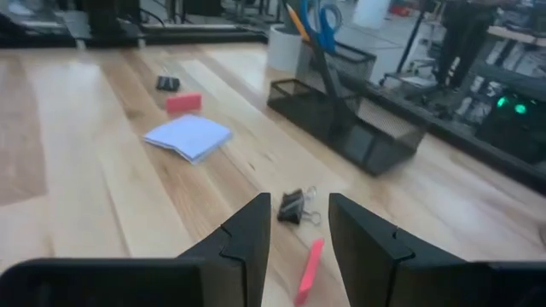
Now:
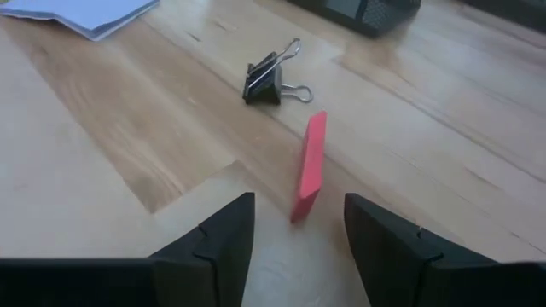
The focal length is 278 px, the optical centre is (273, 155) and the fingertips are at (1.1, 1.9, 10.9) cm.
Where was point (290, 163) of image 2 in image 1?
[299, 266]
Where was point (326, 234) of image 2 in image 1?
out of view
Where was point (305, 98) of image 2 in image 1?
[316, 221]
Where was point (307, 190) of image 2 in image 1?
[304, 286]
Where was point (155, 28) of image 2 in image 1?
[228, 157]
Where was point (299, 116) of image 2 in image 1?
[310, 234]
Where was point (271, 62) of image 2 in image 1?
[298, 197]
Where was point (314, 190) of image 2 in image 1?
[308, 287]
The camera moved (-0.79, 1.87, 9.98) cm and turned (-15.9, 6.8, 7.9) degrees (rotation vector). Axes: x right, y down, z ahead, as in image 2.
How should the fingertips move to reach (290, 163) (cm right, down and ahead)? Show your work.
Same point in image 1: (299, 266)
Lens distortion: small, but the parallax is too slight for a reliable depth
Estimated depth ~ 13.3 cm
Right of the camera = (x - centre x) * depth / focal length = (290 - 273) * 13.3 / 278 = 0.8 cm
Down from the camera = (y - centre y) * depth / focal length = (163 - 155) * 13.3 / 278 = 0.4 cm
From the fingertips = (right, down, depth) - fingertips = (0.8, 0.4, 13.3) - (1.1, 1.9, 10.9) = (-0.3, -1.5, 2.4) cm
Would the fingertips close on that exact spot? no
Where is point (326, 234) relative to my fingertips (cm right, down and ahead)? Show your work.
Same point in image 1: out of view, so can't triangulate
Estimated depth ~ 11.1 cm
Right of the camera = (x - centre x) * depth / focal length = (326 - 273) * 11.1 / 278 = 2.1 cm
Down from the camera = (y - centre y) * depth / focal length = (234 - 155) * 11.1 / 278 = 3.2 cm
From the fingertips = (right, down, depth) - fingertips = (2.1, 3.2, 11.1) - (1.1, 1.9, 10.9) = (1.0, 1.3, 0.2) cm
Would the fingertips close on that exact spot? maybe
